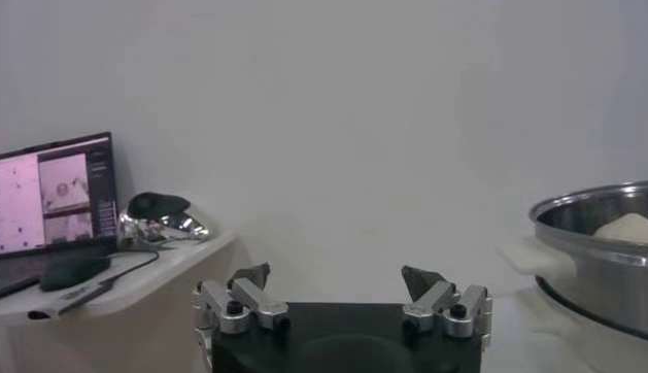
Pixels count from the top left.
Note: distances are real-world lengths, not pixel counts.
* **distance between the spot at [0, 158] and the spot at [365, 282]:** 916 mm
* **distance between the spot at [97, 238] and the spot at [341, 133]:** 588 mm
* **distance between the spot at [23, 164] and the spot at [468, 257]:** 1026 mm
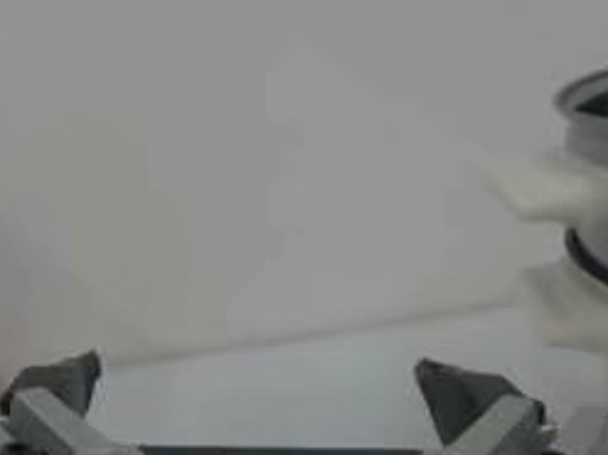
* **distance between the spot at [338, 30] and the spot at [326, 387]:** 292 mm
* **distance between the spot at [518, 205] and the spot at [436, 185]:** 351 mm
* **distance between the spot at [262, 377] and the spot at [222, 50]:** 275 mm
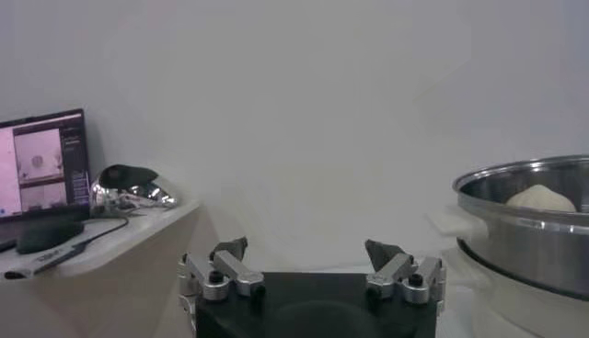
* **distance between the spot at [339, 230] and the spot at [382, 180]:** 151 mm
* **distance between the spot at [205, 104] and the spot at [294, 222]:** 352 mm
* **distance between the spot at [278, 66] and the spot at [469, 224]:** 517 mm
